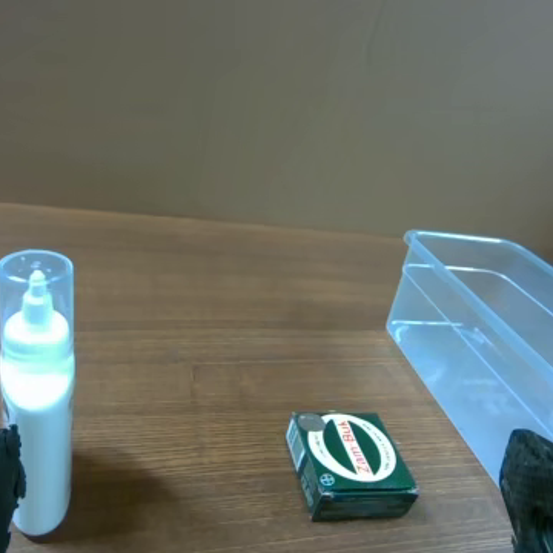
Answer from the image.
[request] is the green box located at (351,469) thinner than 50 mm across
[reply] nope
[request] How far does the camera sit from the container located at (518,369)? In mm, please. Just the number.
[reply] 324
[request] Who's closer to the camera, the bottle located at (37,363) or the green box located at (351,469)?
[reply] bottle
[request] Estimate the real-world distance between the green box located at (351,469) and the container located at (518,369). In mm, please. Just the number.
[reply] 130
